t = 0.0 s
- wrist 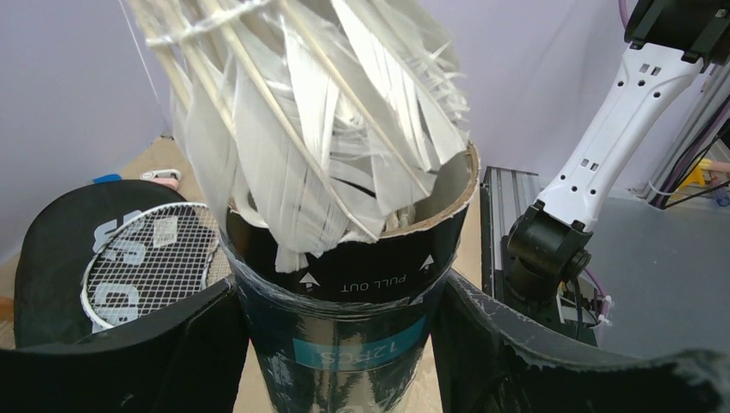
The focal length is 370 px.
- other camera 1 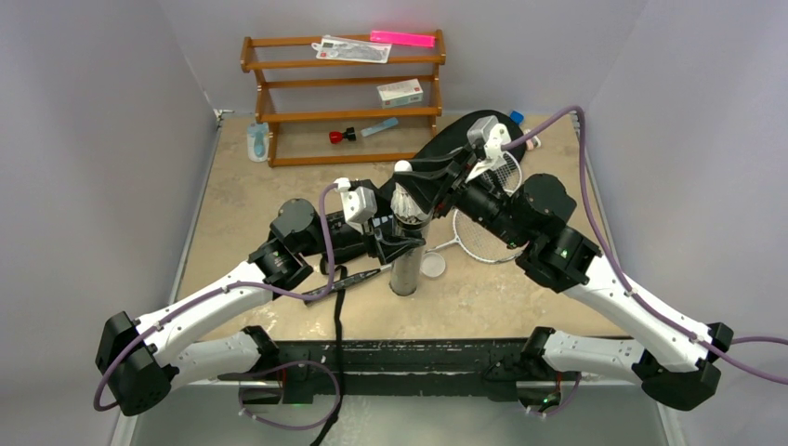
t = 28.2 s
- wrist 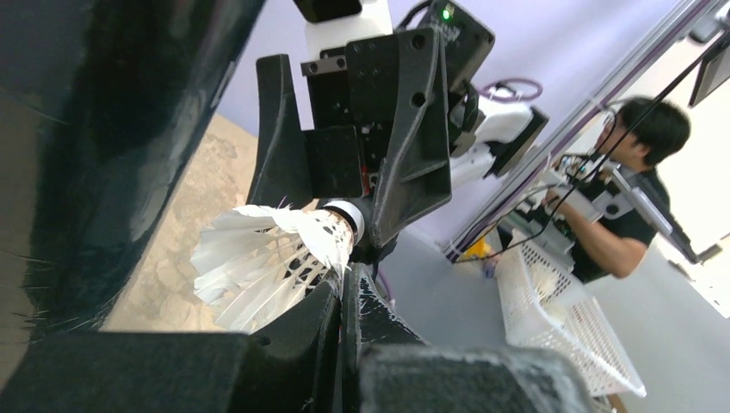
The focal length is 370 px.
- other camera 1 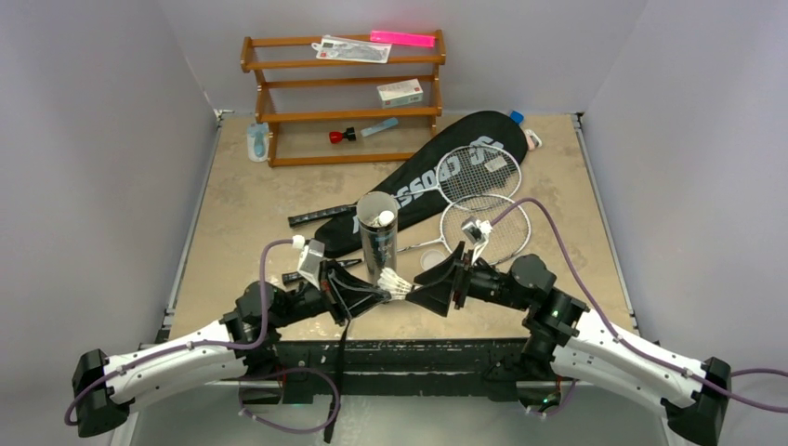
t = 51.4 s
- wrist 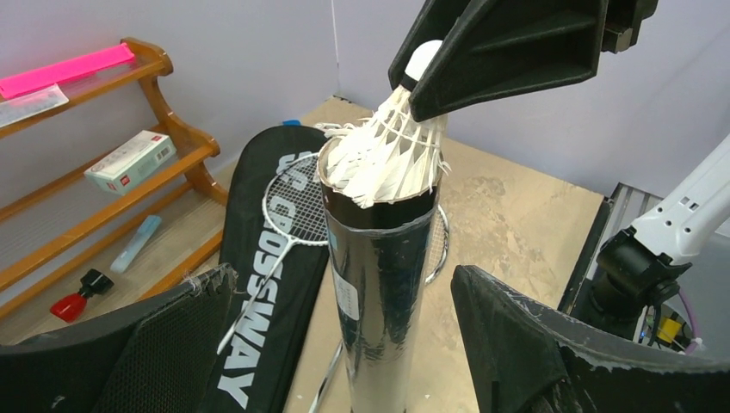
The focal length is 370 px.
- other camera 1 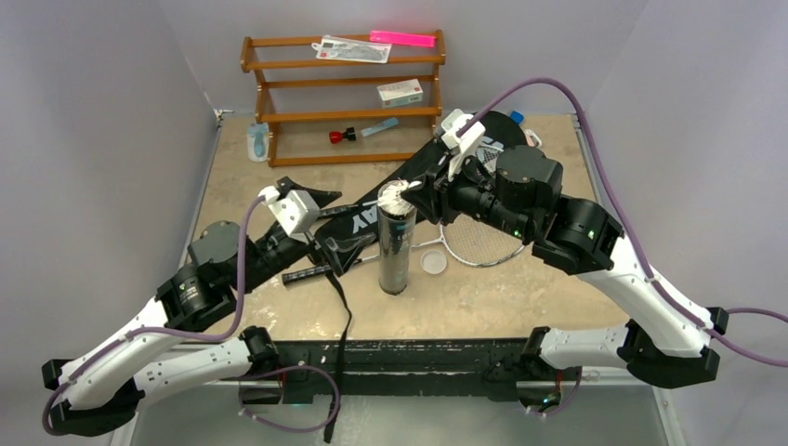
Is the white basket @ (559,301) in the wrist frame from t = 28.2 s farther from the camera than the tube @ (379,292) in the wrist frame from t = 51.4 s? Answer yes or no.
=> yes
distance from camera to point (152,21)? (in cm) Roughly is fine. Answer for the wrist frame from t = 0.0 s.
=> 6
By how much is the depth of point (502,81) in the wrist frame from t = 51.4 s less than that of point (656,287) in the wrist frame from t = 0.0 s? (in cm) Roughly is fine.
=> 36
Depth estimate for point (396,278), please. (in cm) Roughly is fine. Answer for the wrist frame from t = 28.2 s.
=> 64
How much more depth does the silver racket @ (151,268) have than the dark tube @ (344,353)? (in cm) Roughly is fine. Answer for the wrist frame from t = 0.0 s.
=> 43
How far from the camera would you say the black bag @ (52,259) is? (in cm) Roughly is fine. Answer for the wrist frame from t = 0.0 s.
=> 50
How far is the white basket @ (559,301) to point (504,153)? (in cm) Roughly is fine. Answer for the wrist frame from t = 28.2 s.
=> 53
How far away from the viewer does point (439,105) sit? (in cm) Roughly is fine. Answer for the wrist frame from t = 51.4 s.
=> 17
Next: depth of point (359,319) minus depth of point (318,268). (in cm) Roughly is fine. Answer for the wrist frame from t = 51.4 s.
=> -36
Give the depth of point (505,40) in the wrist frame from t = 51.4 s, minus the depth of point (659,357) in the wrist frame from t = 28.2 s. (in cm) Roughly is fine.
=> -185
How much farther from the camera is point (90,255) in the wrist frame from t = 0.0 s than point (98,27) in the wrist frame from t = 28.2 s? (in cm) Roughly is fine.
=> 45
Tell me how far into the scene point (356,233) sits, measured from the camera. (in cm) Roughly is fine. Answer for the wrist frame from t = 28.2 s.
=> 18
